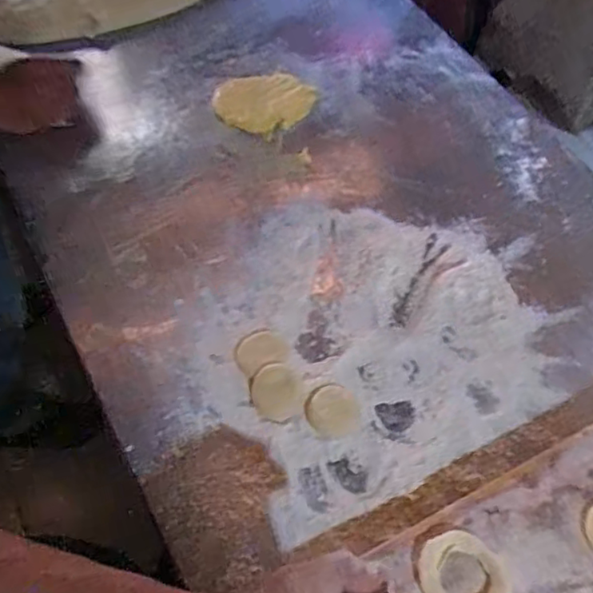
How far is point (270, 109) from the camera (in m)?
0.768
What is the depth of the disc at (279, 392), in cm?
57.2
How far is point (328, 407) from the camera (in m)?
0.568
